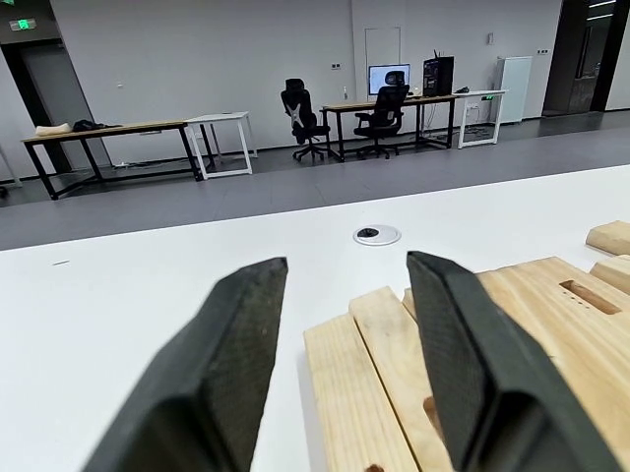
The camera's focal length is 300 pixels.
Operator: What's the distance from my viewpoint to pixel column 614, row 229? [m]
Robot: 0.314 m.
Operator: what is distance of pixel column 367, row 304 to the camera
[m]
Robot: 0.217 m.
Operator: Depth reading at pixel column 286, row 376? [m]
Robot: 0.185 m.
Operator: camera to pixel column 70, row 391 distance pls
[m]
Robot: 0.196 m.
Operator: i need the depth for pixel column 106, row 243
[m]
Robot: 0.405 m.
Operator: In this picture, how far from the camera is pixel column 138, row 288? [m]
Robot: 0.301 m.
Operator: How much distance lies between pixel column 70, row 391 and pixel column 286, row 376, point to point? [m]
Robot: 0.146 m.
